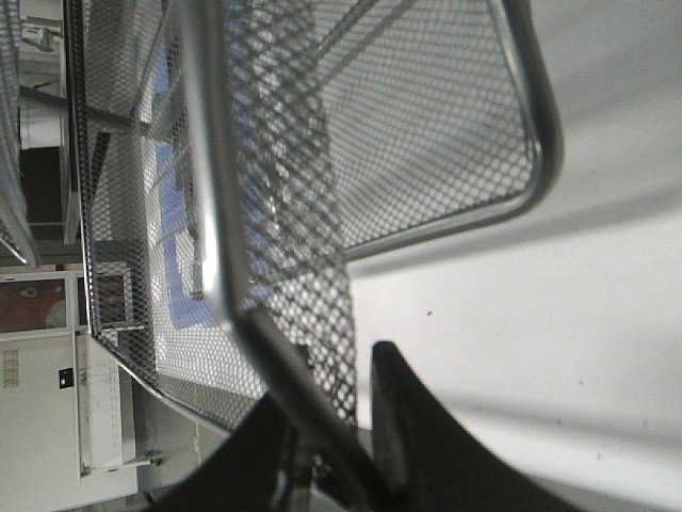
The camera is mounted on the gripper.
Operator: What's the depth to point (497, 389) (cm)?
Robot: ~19.5 centimeters
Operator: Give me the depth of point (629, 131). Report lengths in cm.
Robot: ~14.7 centimeters
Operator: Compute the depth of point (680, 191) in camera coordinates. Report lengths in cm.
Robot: ~13.7 centimeters
